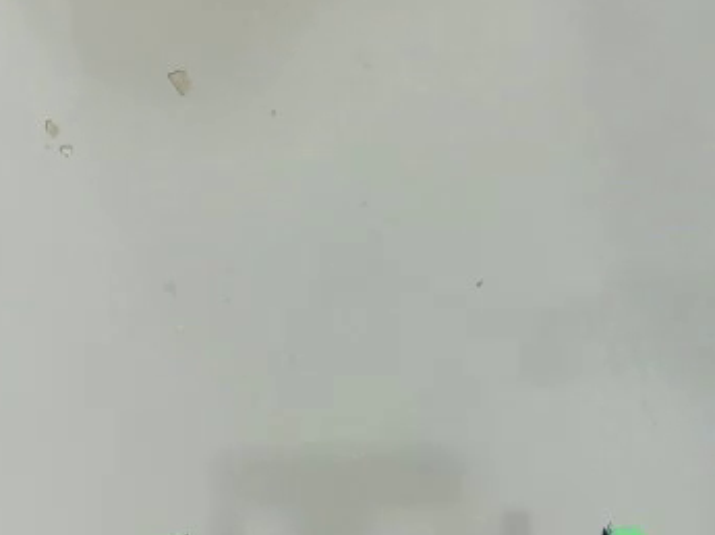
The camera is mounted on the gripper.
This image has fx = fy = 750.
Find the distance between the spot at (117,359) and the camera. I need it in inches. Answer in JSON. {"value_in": 10.2}
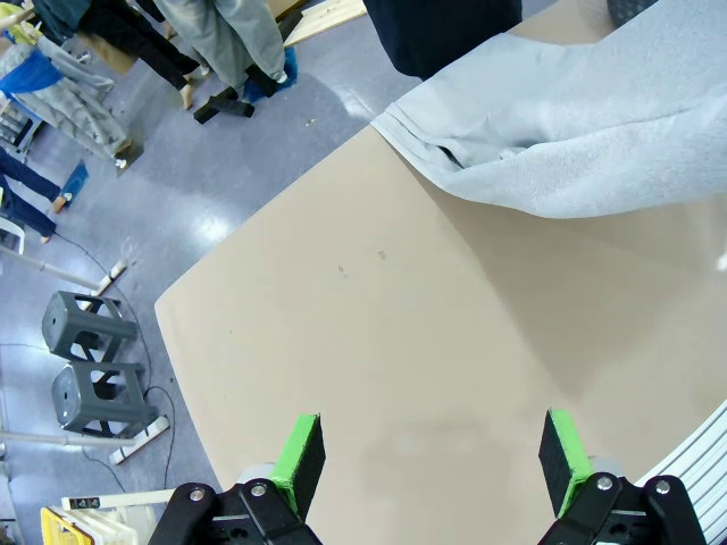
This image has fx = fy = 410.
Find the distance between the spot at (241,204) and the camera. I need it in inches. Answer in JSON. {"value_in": 71.0}
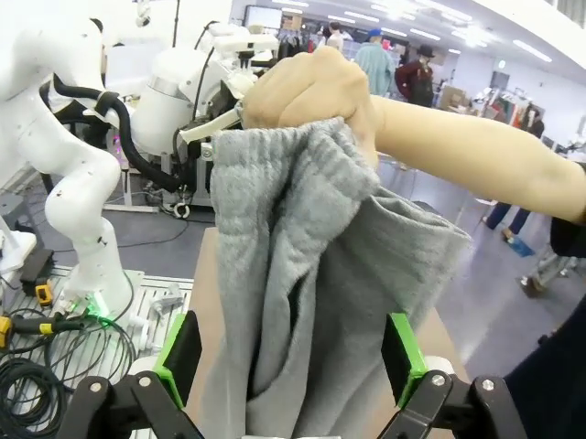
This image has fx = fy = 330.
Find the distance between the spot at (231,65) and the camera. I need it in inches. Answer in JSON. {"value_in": 15.6}
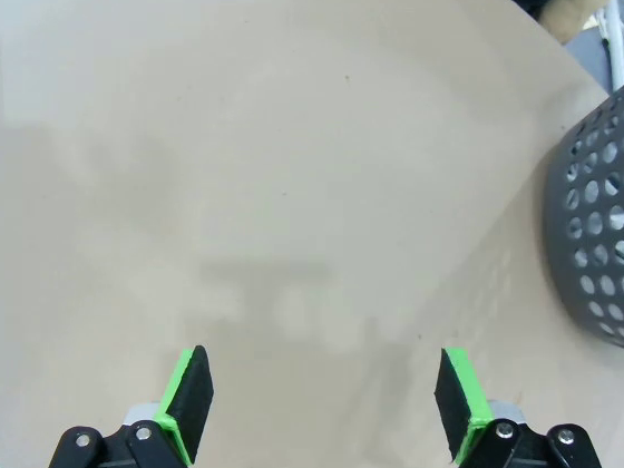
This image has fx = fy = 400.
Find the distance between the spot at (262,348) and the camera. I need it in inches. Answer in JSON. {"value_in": 9.3}
